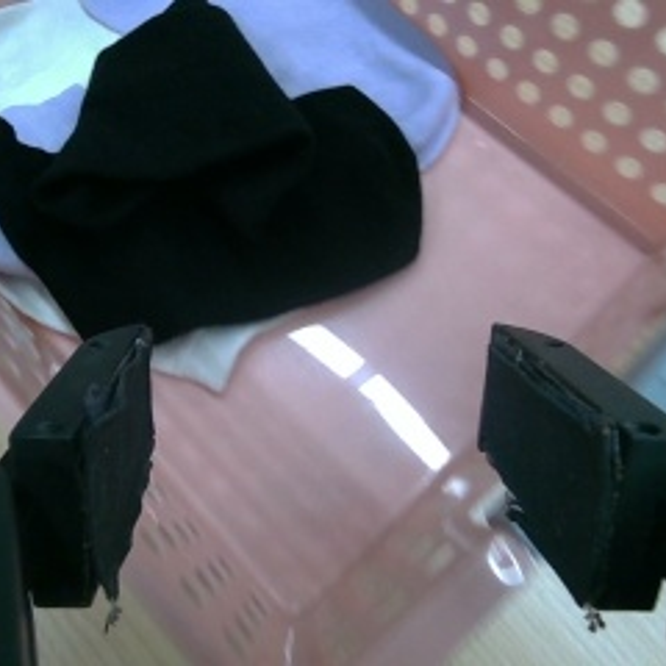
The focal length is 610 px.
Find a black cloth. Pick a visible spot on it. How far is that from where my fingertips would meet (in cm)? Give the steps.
Where the fingertips would meet: pixel (313, 367), depth ≈ 11.2 cm
Black cloth: pixel (215, 190), depth ≈ 20.2 cm
Forward = object depth - fingertip depth = 20.2 - 11.2 = 9.0 cm
Right of the fingertips ≈ -2.6 cm
Down from the fingertips ≈ -5.4 cm
Straight-line distance = √(forward² + right² + down²) = √(9.0² + (-2.6)² + (-5.4)²) = 10.8 cm
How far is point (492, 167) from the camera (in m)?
0.237
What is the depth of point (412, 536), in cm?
17.9
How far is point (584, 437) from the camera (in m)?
0.074
